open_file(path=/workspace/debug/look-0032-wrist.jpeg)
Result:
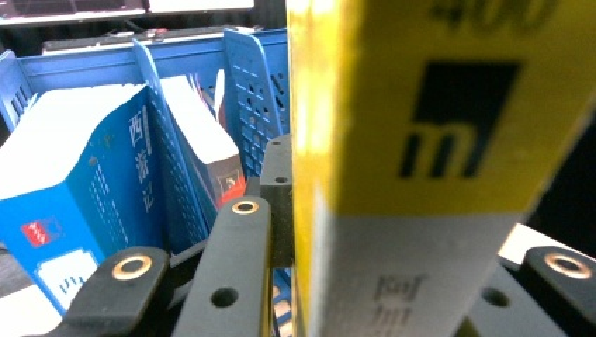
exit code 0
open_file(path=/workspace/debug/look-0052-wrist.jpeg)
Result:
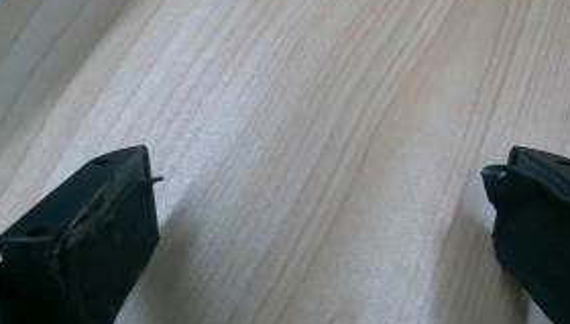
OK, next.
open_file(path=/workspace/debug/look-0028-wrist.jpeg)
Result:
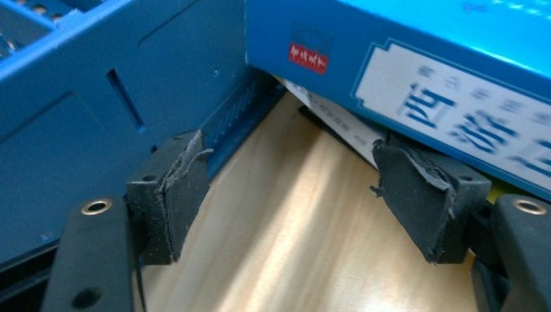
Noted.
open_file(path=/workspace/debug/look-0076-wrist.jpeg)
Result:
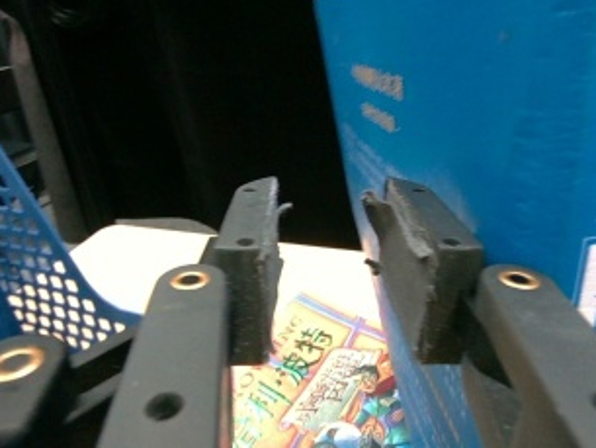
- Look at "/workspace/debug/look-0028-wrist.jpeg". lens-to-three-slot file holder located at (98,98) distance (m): 0.076
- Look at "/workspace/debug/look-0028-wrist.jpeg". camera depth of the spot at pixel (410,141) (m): 0.086
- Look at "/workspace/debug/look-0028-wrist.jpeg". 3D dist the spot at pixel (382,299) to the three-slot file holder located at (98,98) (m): 0.130
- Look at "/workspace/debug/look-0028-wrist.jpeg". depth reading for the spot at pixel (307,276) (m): 0.125
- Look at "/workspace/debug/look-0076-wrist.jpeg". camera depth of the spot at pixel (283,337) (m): 0.319
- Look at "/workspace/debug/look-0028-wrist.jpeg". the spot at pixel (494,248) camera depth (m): 0.060
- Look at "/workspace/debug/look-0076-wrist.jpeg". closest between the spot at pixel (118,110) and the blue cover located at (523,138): blue cover located at (523,138)
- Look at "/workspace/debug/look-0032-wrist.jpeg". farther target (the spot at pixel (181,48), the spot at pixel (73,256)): spot at pixel (181,48)
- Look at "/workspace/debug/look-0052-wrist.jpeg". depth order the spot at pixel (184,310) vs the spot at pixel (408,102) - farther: spot at pixel (408,102)
